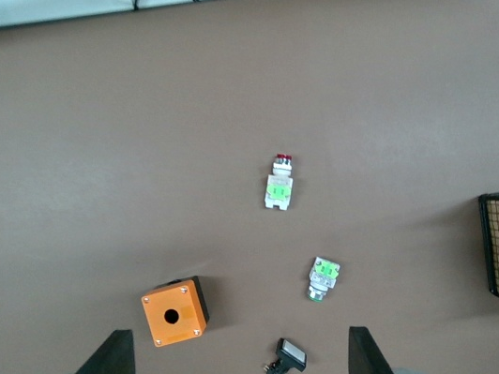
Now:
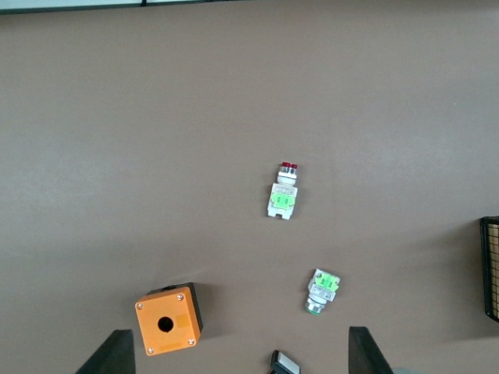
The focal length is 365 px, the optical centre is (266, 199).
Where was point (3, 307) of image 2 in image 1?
[22, 307]
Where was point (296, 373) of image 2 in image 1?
[302, 360]
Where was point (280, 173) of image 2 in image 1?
[275, 165]
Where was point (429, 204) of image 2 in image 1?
[426, 187]
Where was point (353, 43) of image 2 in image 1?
[340, 32]
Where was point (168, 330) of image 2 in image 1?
[174, 322]
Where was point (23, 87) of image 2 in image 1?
[27, 98]
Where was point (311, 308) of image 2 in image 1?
[313, 296]
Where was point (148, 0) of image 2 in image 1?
[139, 5]
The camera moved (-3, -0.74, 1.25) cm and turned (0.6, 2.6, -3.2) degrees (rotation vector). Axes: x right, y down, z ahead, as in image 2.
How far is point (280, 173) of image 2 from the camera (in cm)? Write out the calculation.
In image 1: (275, 165)
Lens distortion: small
Corrected for the turn = (275, 165) rotated by (-0.6, -2.6, 3.2) degrees = (260, 169)
Shift in x = 260 − 280 = -20 px
Pixels from centre = 260 − 266 = -6 px
Depth = (focal length × move right − pixels from centre × move ahead) / shift = (365 × (-3) − (-6) × 1.25) / (-20) = (-1095 − (-7.5)) / (-20) = -1087.5 / (-20) = 54.4 cm
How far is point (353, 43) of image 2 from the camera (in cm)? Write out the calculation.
In image 1: (340, 32)
Lens distortion: small
Corrected for the turn = (340, 32) rotated by (-0.6, -2.6, 3.2) degrees = (332, 42)
Shift in x = 332 − 353 = -21 px
Pixels from centre = 332 − 266 = 66 px
Depth = (focal length × move right − pixels from centre × move ahead) / shift = (365 × (-3) − 66 × 1.25) / (-21) = (-1095 − 82.5) / (-21) = -1177.5 / (-21) = 56.1 cm
